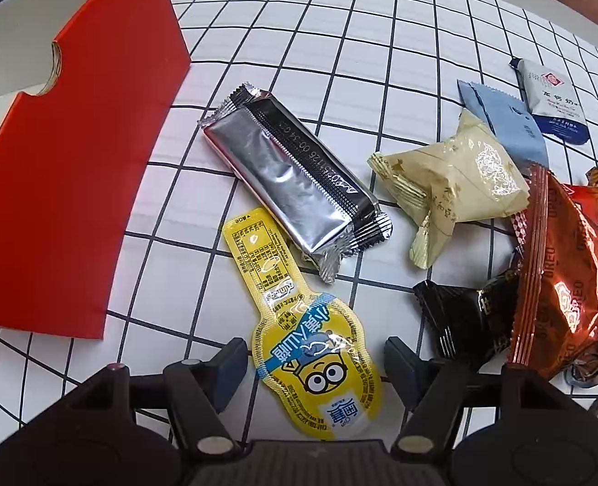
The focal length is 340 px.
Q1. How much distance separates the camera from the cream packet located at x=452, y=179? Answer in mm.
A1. 144 mm.

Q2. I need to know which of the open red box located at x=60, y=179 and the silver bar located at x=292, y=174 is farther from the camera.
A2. The silver bar.

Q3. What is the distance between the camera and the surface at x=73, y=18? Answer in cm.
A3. 10.1 cm.

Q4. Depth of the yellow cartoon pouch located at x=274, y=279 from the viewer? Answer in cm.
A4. 16.3 cm.

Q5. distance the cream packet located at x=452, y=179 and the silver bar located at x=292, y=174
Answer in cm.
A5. 7.8 cm.

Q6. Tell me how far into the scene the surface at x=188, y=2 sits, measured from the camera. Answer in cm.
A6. 26.1 cm.

